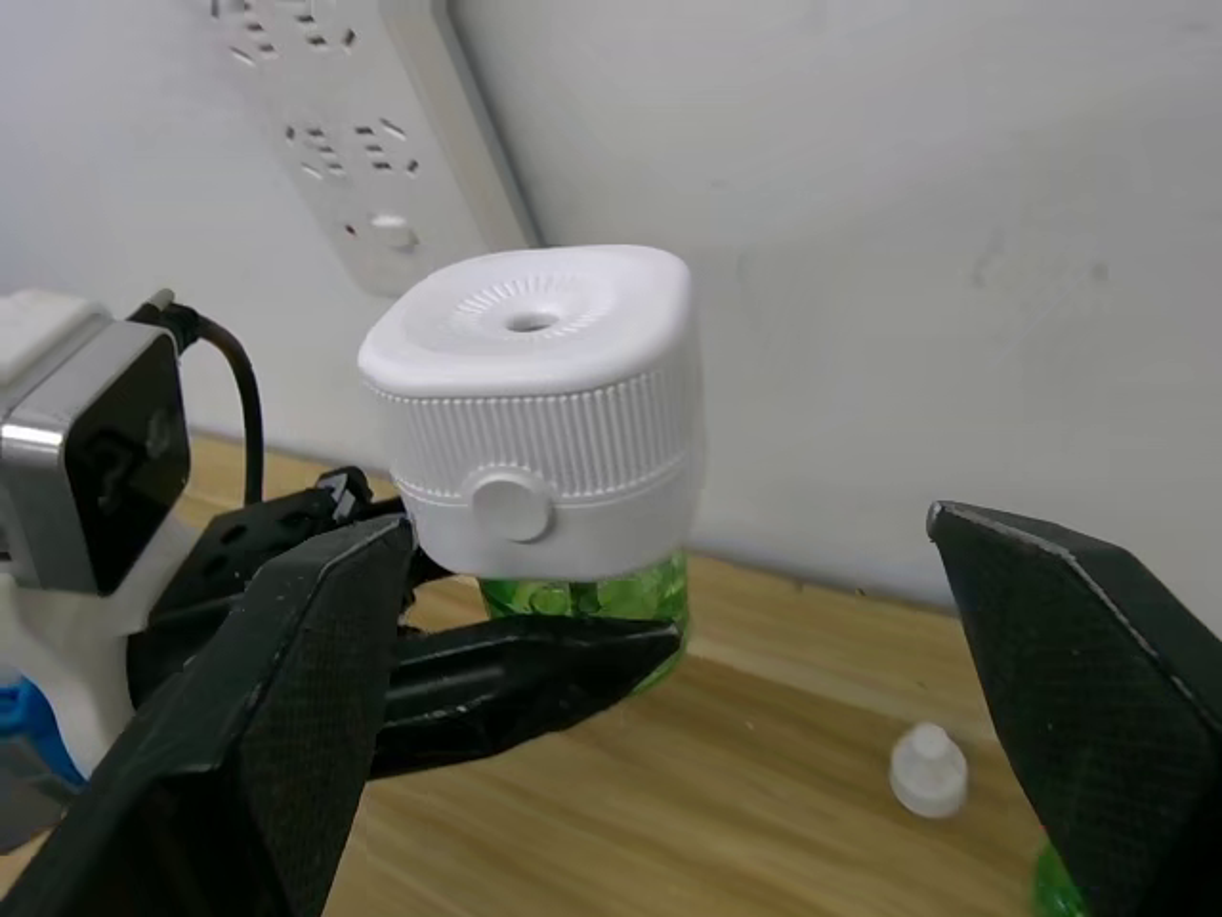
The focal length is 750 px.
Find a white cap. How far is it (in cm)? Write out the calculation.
Pixel: (928, 768)
Edge pixels: (928, 723), (928, 818)
Size in pixels = 818 - 723 = 95 px
Physical size ~ 3.3 cm
Depth = focal length * physical size / size in pixels = 750 * 3.3 / 95 = 26.1 cm
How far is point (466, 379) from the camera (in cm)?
10.6
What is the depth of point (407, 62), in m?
0.238
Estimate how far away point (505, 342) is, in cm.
11.2
